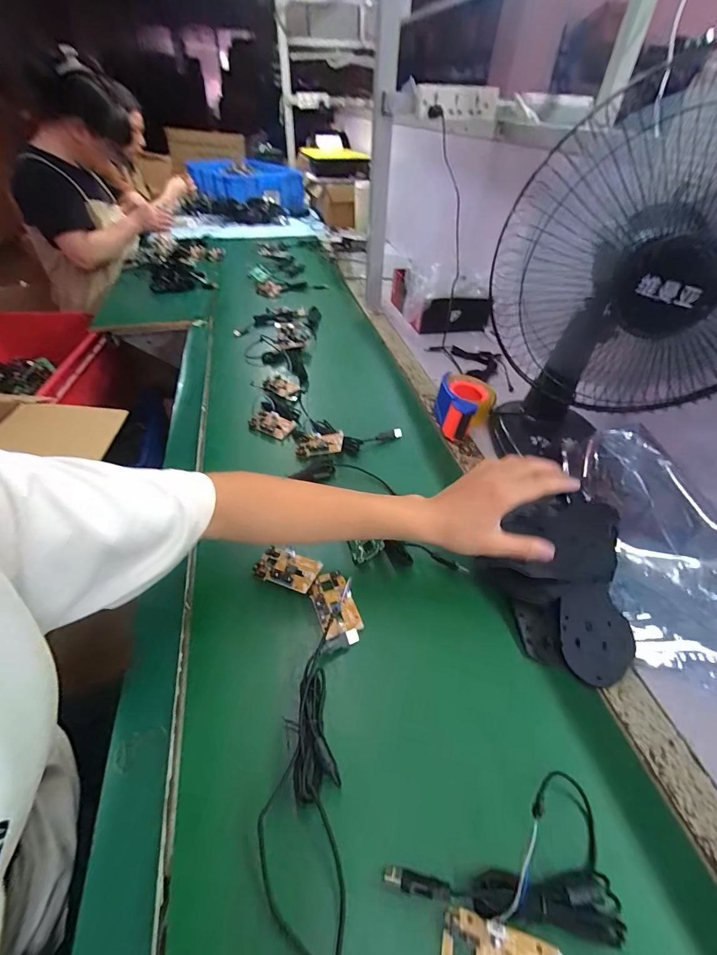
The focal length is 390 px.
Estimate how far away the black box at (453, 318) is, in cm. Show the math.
Endpoints: (420, 317), (489, 314)
Actual size: about 18.2 cm
Apparent size = sqrt((489 - 420)^2 + (317 - 314)^2) = 69 px
Depth = focal length * actual size / apparent size = 390 * 18.2 / 69 = 102.9 cm
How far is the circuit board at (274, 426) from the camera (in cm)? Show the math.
Endpoints: (252, 417), (291, 432)
Actual size: about 7.7 cm
Apparent size = sqrt((291 - 252)^2 + (432 - 417)^2) = 42 px
Depth = focal length * actual size / apparent size = 390 * 7.7 / 42 = 71.5 cm
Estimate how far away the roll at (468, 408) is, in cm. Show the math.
Endpoints: (457, 374), (457, 442)
Actual size: about 12.6 cm
Apparent size = 442 - 374 = 68 px
Depth = focal length * actual size / apparent size = 390 * 12.6 / 68 = 72.3 cm
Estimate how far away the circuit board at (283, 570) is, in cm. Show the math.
Endpoints: (260, 557), (314, 581)
Actual size: about 7.3 cm
Apparent size = sqrt((314 - 260)^2 + (581 - 557)^2) = 59 px
Depth = focal length * actual size / apparent size = 390 * 7.3 / 59 = 48.3 cm
